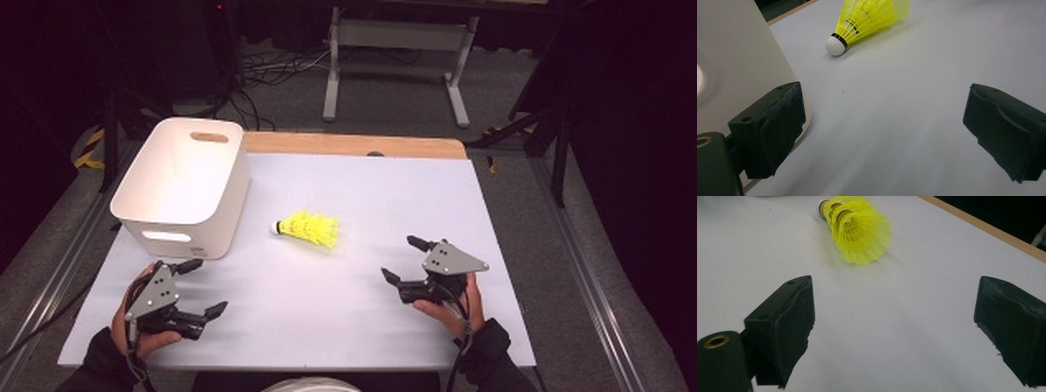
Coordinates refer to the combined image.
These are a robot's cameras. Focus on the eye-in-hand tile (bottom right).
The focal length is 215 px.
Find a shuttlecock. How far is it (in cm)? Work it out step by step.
Position in the image: (858, 225)
Opposite edges: (833, 238), (882, 214)
Size in pixels = √((882 − 833)² + (238 − 214)²) = 55 px
True size ≈ 6.3 cm
Distance = focal length × true size ÷ size in pixels = 215 × 6.3 ÷ 55 = 24.6 cm
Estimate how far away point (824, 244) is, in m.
0.272
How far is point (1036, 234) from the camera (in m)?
1.388
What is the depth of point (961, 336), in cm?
19.6
